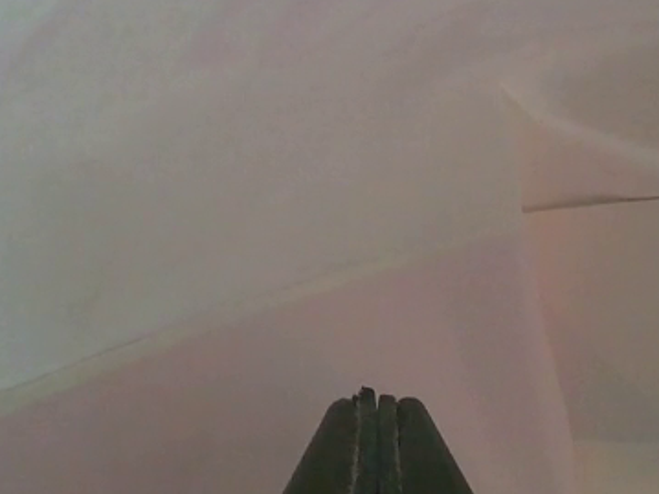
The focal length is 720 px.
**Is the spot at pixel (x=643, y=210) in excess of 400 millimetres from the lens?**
No.

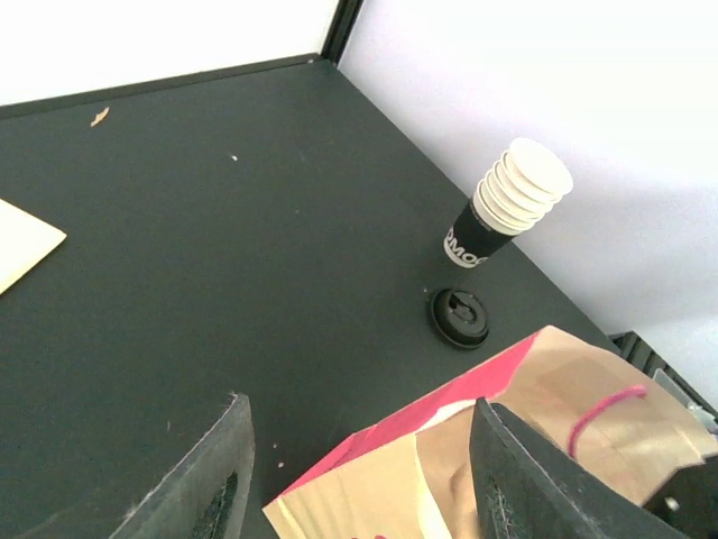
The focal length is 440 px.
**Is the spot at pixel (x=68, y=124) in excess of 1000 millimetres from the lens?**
No.

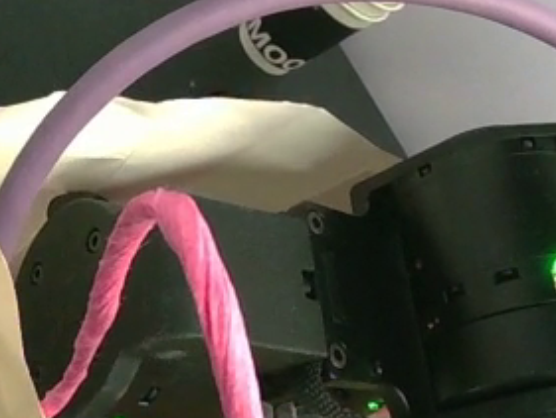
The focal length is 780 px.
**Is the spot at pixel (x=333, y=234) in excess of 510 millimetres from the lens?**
No.

